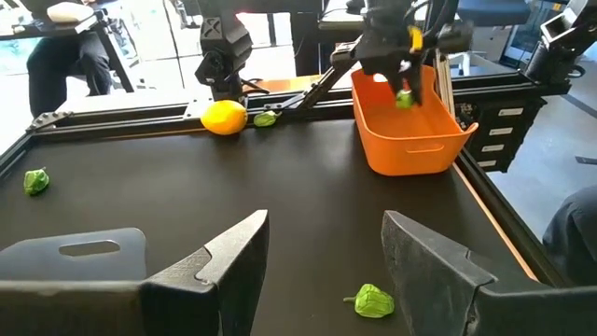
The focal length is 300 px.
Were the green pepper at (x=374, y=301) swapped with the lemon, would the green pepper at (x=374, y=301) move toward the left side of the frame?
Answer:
Yes.
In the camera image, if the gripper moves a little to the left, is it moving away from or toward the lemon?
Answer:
Toward.
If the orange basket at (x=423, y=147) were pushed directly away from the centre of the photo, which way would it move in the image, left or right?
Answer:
Right.
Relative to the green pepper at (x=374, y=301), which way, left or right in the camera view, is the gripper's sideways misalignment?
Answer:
Left.
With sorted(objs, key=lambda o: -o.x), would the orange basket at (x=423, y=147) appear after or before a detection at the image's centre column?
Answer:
Before.
